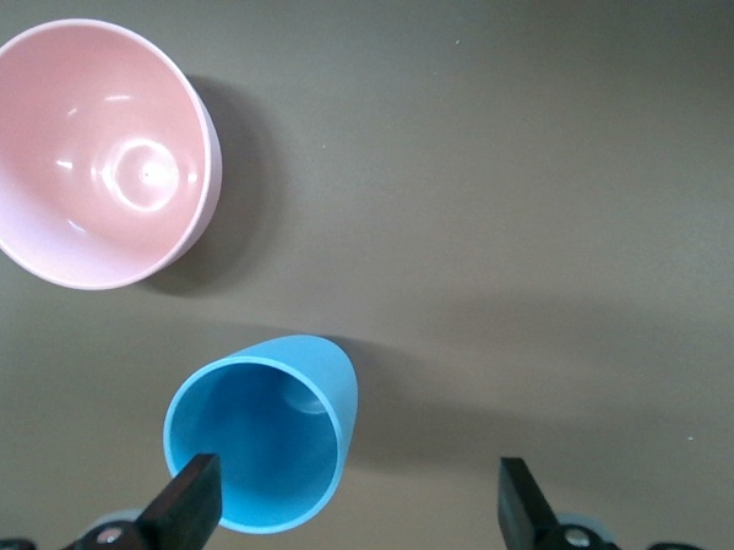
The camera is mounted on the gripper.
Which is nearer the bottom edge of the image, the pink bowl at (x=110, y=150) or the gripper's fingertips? The gripper's fingertips.
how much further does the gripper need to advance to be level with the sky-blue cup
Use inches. Approx. 5.0 inches.
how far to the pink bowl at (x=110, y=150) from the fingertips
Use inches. Approx. 9.8 inches.
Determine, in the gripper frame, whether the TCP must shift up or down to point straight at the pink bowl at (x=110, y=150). Up.
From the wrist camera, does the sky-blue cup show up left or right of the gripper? Left.
